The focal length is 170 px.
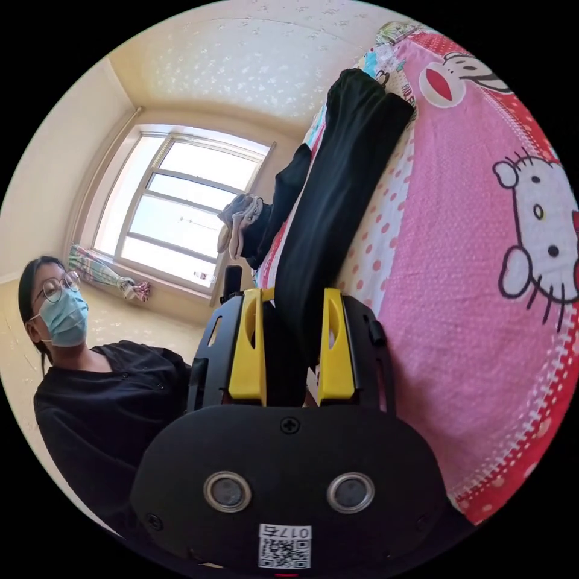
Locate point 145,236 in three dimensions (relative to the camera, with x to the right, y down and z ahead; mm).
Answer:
(-1450, -604, 1278)

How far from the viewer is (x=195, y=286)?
1463mm

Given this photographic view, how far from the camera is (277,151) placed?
1243 millimetres

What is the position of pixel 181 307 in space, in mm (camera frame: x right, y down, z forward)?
(-1004, 108, 1396)

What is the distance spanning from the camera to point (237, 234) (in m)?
0.61

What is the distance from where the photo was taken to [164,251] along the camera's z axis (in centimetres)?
137.5

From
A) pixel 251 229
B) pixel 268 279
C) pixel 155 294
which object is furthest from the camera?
pixel 155 294

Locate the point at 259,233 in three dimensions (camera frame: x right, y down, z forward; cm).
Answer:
(-11.9, -24.9, 63.8)

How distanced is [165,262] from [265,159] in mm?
1355

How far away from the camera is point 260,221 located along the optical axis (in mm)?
629

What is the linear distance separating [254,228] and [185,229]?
1218 millimetres

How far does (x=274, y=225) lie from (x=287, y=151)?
4.280ft

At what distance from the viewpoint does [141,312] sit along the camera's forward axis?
115.9 centimetres

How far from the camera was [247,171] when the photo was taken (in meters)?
1.42

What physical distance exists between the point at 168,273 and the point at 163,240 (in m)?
0.33

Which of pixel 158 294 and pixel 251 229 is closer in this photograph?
pixel 251 229

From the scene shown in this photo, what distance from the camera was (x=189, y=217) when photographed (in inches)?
54.22

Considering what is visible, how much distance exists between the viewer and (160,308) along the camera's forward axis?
4.364 ft

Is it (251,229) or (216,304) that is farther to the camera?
(216,304)

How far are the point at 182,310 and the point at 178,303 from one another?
0.248 ft

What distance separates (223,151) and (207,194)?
514mm

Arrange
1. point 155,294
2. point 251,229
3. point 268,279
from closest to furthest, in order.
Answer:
1. point 268,279
2. point 251,229
3. point 155,294
